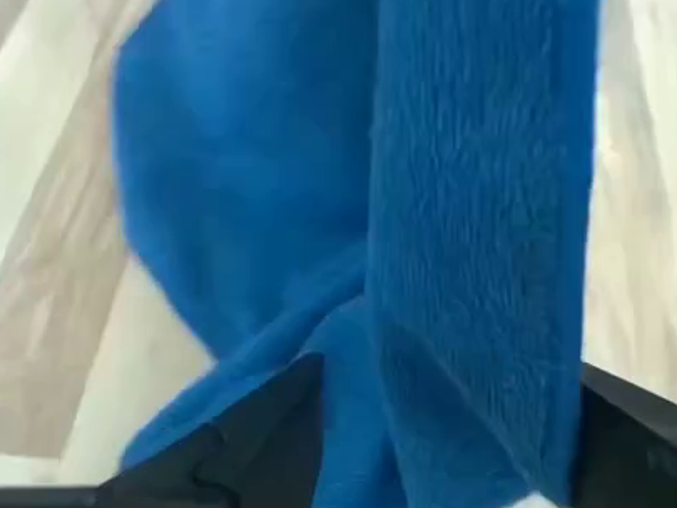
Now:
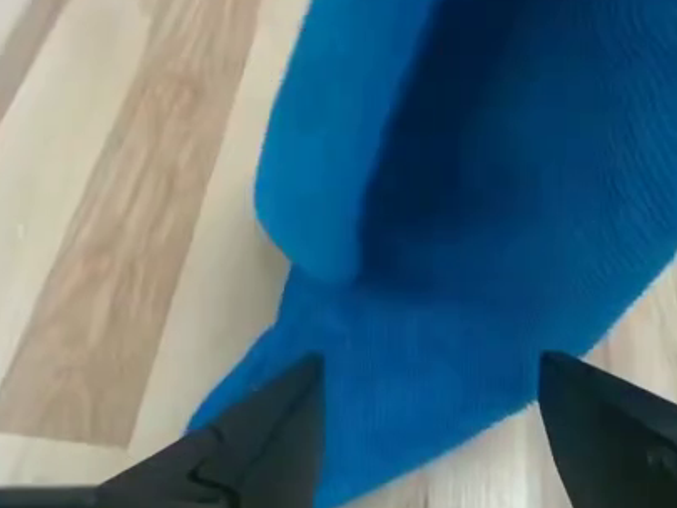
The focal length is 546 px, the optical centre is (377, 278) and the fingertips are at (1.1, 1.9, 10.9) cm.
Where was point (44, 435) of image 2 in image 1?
out of view
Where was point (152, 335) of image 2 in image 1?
[89, 347]
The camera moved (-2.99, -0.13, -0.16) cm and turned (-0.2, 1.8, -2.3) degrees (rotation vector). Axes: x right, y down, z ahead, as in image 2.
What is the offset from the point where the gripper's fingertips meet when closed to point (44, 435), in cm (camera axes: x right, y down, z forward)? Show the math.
In image 1: out of view, so can't triangulate
Depth: about 17.2 cm
Right of the camera = (x - centre x) * depth / focal length = (44 - 377) * 17.2 / 546 = -10.5 cm
Down from the camera = (y - centre y) * depth / focal length = (435 - 278) * 17.2 / 546 = 4.9 cm
Offset = (right, down, depth) - fingertips = (-10.5, 4.9, 17.2) - (1.1, 1.9, 10.9) = (-11.6, 3.0, 6.3) cm
If I closed now, would that point be between the fingertips? no
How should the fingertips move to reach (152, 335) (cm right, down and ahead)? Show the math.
In image 1: (89, 347)
Lens distortion: small
Corrected for the turn = (89, 347) rotated by (0.2, -1.8, 2.3) degrees = (64, 334)
Shift in x = 64 - 152 = -88 px
Pixels from centre = 64 - 377 = -313 px
Depth = (focal length * move right - pixels from centre * move ahead) / shift = (546 * (-2.99) - (-313) * (-0.16)) / (-88) = (-1632.54 - 50.08) / (-88) = -1682.62 / (-88) = 19.1 cm
Right of the camera = (x - centre x) * depth / focal length = (152 - 377) * 19.1 / 546 = -7.9 cm
Down from the camera = (y - centre y) * depth / focal length = (335 - 278) * 19.1 / 546 = 2.0 cm
Offset = (right, down, depth) - fingertips = (-7.9, 2.0, 19.1) - (1.1, 1.9, 10.9) = (-9.0, 0.1, 8.2) cm
If I closed now, would that point be between the fingertips? no
